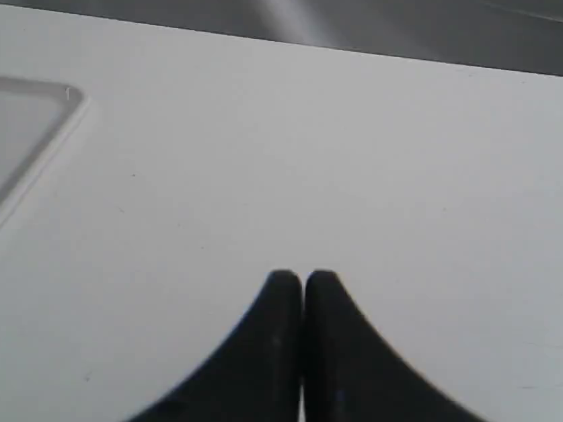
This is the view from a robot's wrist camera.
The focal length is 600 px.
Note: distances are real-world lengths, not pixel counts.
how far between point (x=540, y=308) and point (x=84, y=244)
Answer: ~0.292 metres.
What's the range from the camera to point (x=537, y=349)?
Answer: ~0.360 metres.
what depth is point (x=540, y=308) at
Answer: ~0.388 metres.
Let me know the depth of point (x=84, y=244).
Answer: ~0.380 metres.
